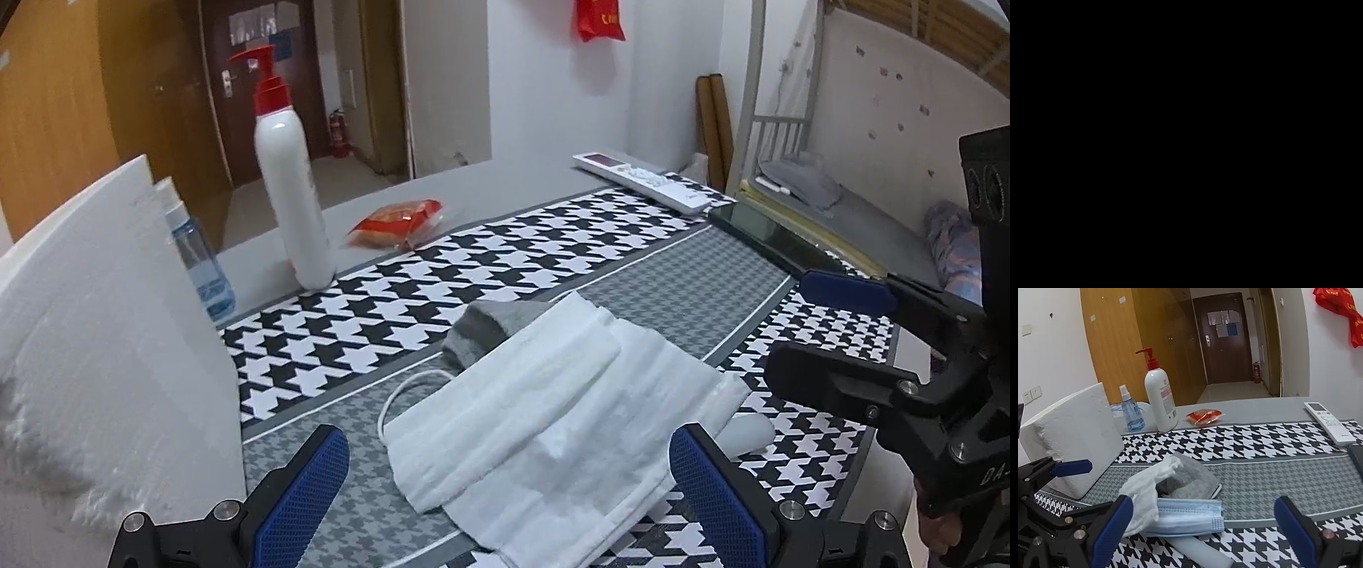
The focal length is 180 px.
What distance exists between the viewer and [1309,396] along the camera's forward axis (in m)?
1.089

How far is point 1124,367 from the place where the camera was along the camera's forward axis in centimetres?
144.4

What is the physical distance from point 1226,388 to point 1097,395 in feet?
10.915

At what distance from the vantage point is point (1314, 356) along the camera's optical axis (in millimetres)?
940

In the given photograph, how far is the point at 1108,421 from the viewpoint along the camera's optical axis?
338 mm

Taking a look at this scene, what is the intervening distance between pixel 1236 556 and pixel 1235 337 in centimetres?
386.0

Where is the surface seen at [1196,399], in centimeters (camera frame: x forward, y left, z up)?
(289.7, -9.2, 48.2)

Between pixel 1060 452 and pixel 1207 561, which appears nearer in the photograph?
pixel 1207 561

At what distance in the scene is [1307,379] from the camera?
108.5cm

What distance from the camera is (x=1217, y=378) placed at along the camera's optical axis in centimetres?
379.8

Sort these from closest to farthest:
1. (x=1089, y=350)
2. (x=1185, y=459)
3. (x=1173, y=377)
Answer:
(x=1185, y=459) → (x=1089, y=350) → (x=1173, y=377)

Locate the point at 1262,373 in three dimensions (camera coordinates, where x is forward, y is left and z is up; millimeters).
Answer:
(3104, -1383, 1098)

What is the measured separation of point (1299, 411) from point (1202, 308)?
3.740 metres

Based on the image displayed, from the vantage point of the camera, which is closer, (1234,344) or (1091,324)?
(1091,324)

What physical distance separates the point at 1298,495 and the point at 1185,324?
299.2 cm

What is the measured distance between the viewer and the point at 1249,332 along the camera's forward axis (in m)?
3.155

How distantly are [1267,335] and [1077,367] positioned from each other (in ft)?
8.136

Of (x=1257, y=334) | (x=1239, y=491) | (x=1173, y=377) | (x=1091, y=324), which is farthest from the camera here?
(x=1257, y=334)

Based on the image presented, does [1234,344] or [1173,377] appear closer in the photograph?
[1173,377]

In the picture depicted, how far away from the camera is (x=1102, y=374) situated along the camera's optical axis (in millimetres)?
1515

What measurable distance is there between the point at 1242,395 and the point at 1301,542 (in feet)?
9.721

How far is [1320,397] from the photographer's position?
105.7cm

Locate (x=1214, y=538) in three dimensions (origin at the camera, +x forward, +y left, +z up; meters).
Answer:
(0.158, -0.025, -0.117)
